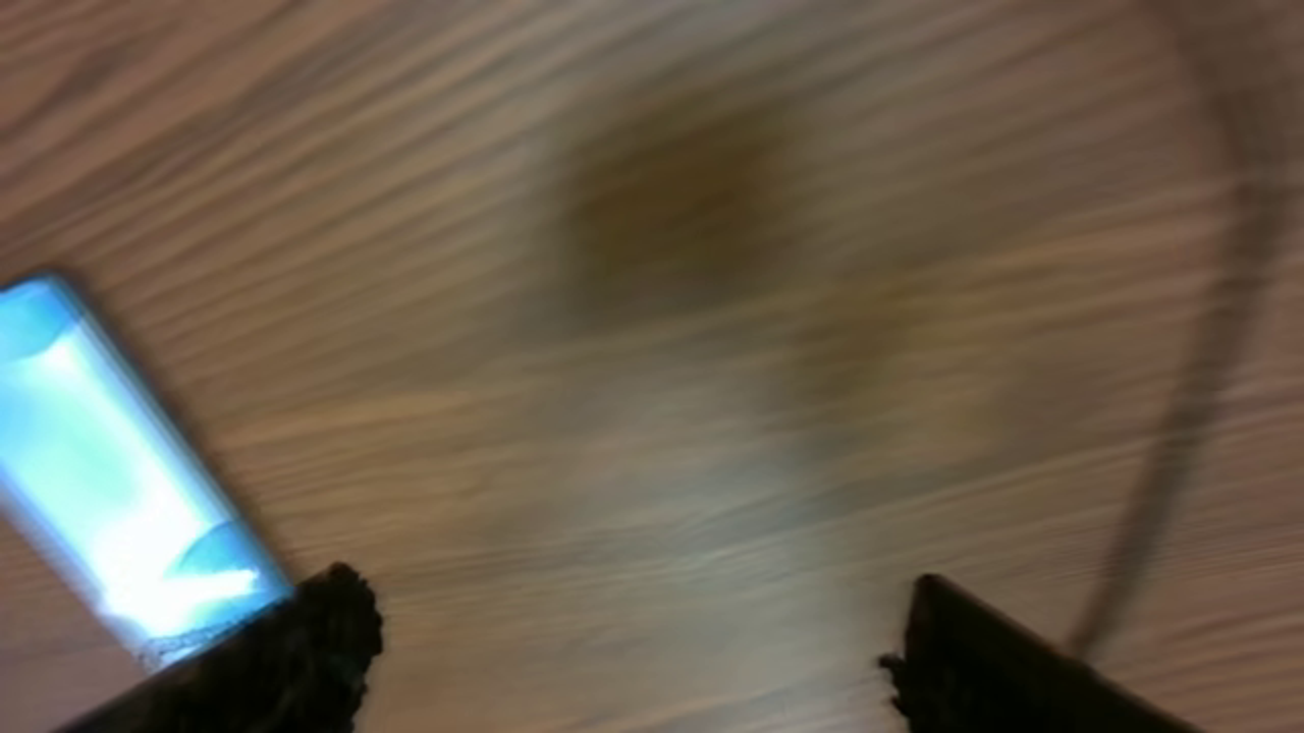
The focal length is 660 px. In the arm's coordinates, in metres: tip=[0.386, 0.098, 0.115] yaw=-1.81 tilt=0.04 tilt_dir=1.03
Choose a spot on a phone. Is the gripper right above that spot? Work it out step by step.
Phone: at (119, 508)
Spot straight below the gripper: (664, 315)
Offset right in the image ~ -0.202 m
Offset up in the image ~ -0.077 m
Image right, in the arm's axes = (cos(yaw), sin(yaw)) = (cos(-1.81), sin(-1.81)) = (-0.237, -0.972)
Image up, in the arm's axes = (-sin(yaw), cos(yaw)) = (0.972, -0.237)
Move = offset right * image right + offset up * image up = -0.202 * (-0.237, -0.972) + (-0.077) * (0.972, -0.237) = (-0.027, 0.215) m
Target = tip + move = (0.386, 0.098) + (-0.027, 0.215) = (0.359, 0.313) m
Distance to move = sqrt((-0.027)**2 + 0.215**2) = 0.217 m
Lined up (within 0.02 m)? 0.217 >= 0.02, so no
